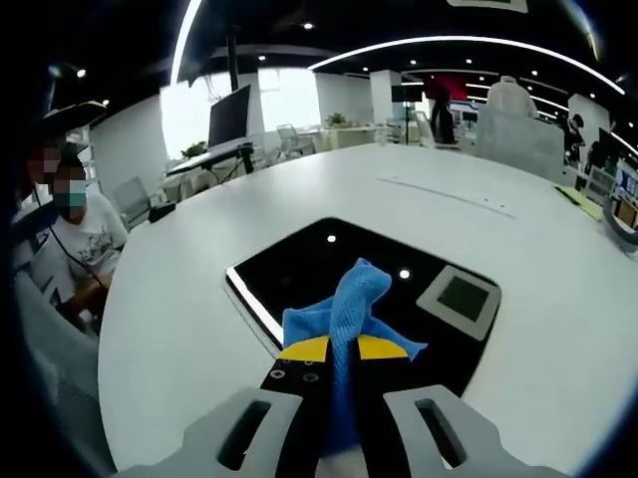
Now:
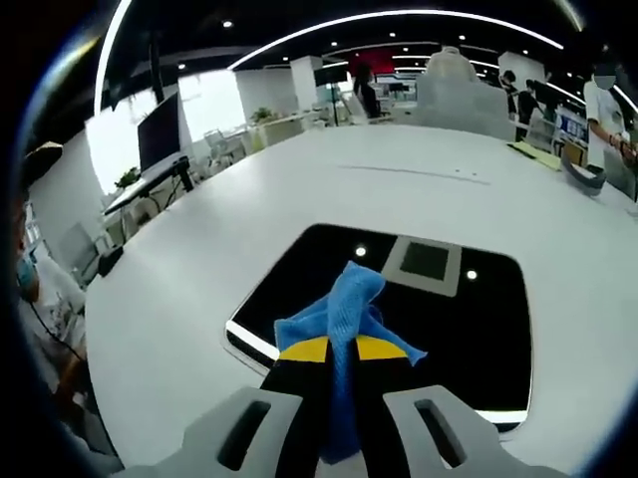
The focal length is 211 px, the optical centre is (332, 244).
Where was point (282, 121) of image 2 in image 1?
[355, 130]
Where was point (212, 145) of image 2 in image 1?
[283, 139]
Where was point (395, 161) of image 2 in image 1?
[431, 182]
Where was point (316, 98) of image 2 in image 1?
[391, 113]
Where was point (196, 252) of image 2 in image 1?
[236, 220]
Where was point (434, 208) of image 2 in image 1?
[443, 226]
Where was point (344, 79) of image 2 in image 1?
[419, 99]
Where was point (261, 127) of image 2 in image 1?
[334, 132]
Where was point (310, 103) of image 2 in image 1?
[385, 117]
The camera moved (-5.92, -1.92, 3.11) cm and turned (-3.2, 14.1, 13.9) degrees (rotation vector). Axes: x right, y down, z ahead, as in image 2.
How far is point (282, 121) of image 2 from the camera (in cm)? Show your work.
Match in image 1: (355, 130)
Lens distortion: too large to triangulate
Depth by eye ≈ 332.5 cm
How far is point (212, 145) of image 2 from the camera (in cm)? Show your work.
Match in image 1: (283, 139)
Lens distortion: too large to triangulate
Depth by eye ≈ 315.4 cm
